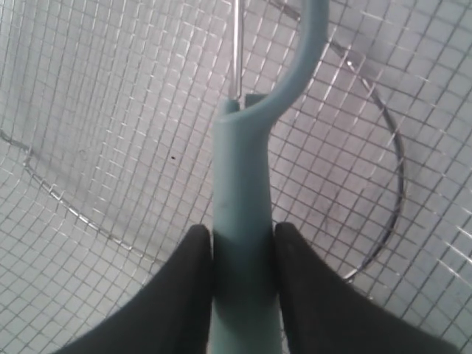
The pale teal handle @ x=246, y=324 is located 2.5 cm from the end effector's fingertips.
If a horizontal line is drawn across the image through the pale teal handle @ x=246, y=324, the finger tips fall above it.
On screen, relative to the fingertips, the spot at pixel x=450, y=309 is lower.
